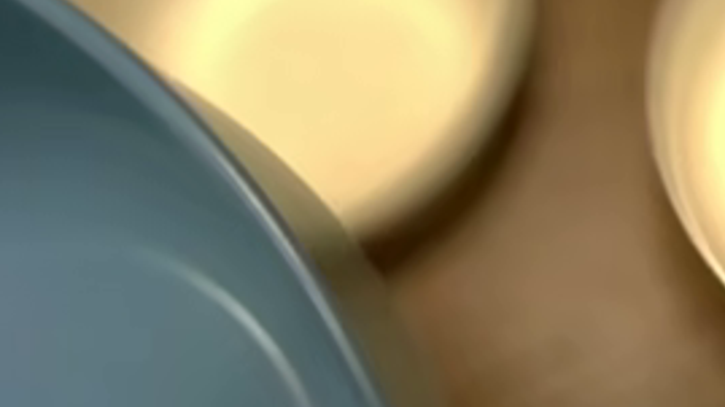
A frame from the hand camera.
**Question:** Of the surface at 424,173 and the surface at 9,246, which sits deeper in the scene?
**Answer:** the surface at 424,173

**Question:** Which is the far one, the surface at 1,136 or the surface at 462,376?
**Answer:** the surface at 462,376

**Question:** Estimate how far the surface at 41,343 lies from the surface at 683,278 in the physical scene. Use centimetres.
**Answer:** 22.2 cm

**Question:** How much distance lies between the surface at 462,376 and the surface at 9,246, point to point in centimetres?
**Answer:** 19.6 cm

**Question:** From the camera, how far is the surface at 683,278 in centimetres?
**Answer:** 29.0 cm

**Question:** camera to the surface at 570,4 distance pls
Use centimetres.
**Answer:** 32.6 cm

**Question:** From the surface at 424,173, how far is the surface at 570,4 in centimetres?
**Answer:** 8.3 cm

